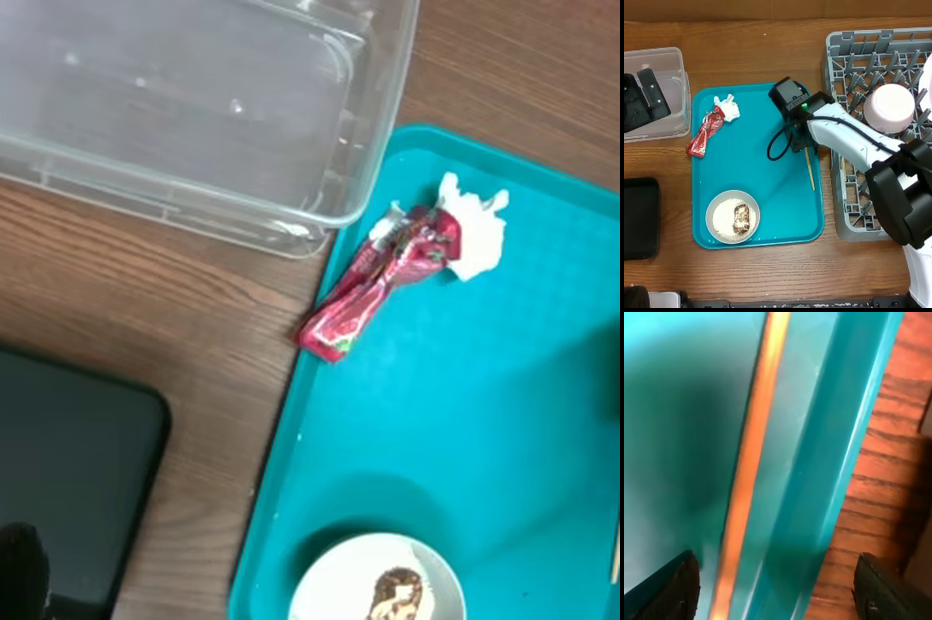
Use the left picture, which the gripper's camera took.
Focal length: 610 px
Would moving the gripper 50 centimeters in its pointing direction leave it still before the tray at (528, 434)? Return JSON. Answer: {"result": false}
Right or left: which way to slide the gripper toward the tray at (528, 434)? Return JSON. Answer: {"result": "right"}
